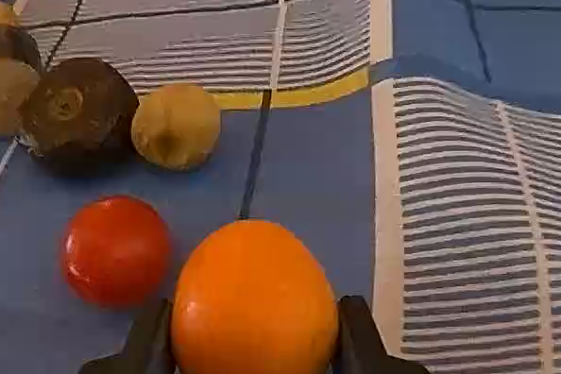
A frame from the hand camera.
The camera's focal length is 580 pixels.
Seen from the camera, the yellowish fruit at <178, 122> lies at a depth of 7 inches.
The camera is separated from the orange at <256, 314> by 4 inches.
A grasp on the yellowish fruit at <178, 122> requires a jaw opening of about 1 inch.
